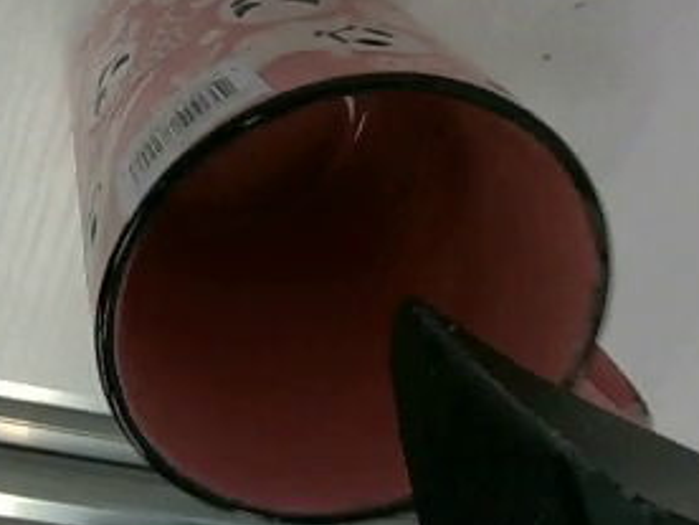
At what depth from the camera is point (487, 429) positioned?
0.109m

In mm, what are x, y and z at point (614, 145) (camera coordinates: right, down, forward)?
(76, -35, 308)

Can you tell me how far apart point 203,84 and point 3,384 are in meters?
0.168

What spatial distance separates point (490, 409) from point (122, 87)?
10.6cm

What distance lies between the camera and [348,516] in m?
0.187

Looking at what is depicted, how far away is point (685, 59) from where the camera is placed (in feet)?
0.982

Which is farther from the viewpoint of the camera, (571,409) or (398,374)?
(398,374)

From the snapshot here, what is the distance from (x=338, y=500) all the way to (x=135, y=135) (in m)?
0.076

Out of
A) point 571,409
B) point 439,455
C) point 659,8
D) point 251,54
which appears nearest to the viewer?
point 571,409

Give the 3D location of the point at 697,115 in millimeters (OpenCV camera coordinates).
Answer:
(101, -44, 310)

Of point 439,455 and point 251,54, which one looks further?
point 251,54

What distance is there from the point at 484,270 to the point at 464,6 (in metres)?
0.093

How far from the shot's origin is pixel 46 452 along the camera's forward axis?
313mm

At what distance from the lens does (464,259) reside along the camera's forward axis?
217 mm

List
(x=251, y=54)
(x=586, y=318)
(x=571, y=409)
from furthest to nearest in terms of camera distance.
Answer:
1. (x=586, y=318)
2. (x=251, y=54)
3. (x=571, y=409)

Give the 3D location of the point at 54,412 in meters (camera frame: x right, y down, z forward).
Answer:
(-0.091, 0.047, 0.301)

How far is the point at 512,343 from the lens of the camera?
197 mm

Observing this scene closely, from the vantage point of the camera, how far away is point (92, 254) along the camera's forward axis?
0.162 meters

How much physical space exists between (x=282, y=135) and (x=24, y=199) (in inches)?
2.87

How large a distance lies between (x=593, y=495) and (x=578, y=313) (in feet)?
0.330

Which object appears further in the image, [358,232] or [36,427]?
[36,427]

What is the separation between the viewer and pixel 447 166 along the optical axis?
0.226 metres

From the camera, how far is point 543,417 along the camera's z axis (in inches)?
4.00
